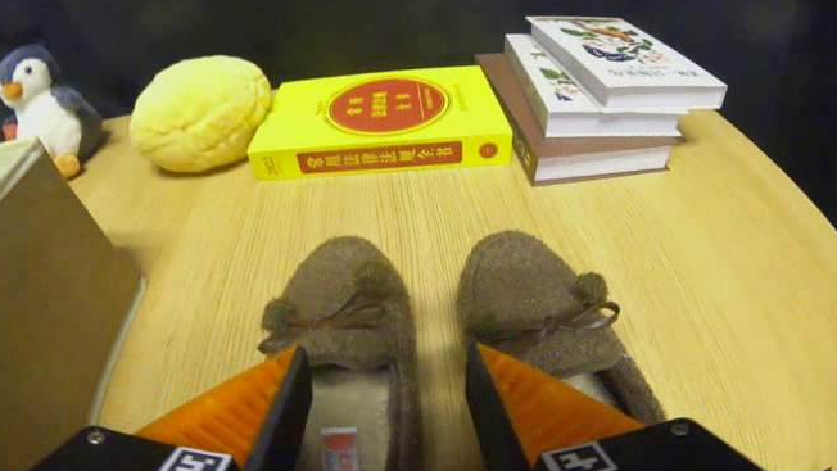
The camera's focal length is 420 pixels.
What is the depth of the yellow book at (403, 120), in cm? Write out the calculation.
Physical size: about 25.6 cm
Opposite edges: (256, 131), (502, 113)
Size in the image = sqrt((502 - 256)^2 + (131 - 113)^2) = 247 px
Distance = focal length * physical size / size in the image = 420 * 25.6 / 247 = 43.5 cm
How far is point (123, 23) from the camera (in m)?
0.59
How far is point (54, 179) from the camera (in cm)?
20.9
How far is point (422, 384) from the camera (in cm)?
22.0
